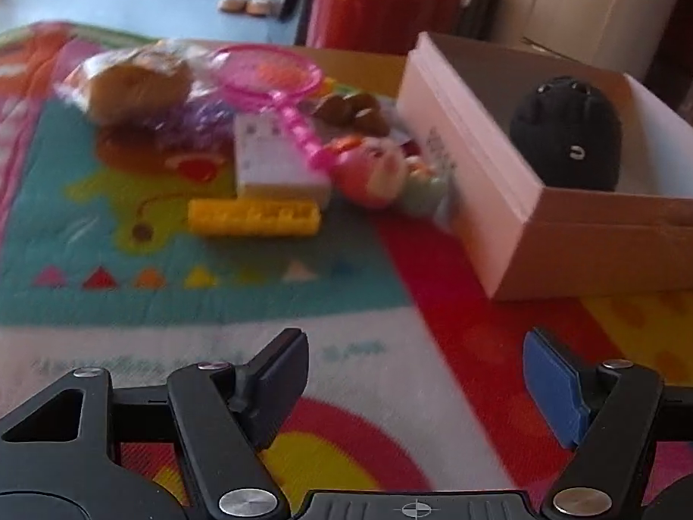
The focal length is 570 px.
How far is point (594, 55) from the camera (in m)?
1.00
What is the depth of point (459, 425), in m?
0.21
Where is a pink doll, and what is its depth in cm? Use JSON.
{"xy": [375, 170], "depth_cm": 29.0}
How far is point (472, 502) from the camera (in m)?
0.06
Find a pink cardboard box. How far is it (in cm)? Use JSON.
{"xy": [488, 170], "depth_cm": 28.7}
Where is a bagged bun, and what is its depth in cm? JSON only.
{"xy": [140, 87], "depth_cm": 29.6}
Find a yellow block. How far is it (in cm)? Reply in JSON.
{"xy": [254, 217], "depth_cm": 26.4}
